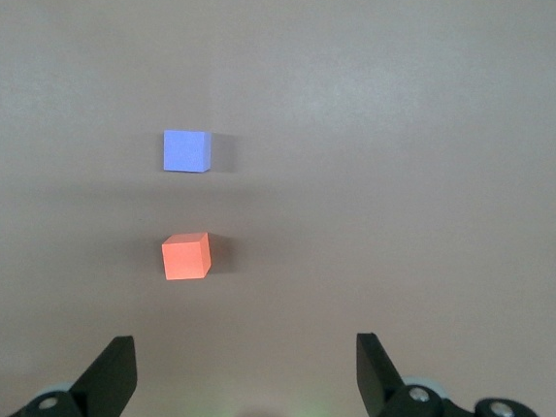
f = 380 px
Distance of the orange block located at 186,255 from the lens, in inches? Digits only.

23.2

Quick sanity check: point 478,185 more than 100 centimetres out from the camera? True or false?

False.

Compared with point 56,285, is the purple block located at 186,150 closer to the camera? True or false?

True.

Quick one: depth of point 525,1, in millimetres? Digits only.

555

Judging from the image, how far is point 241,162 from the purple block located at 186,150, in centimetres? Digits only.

9.9

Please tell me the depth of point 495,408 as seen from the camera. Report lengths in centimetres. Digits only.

9.7

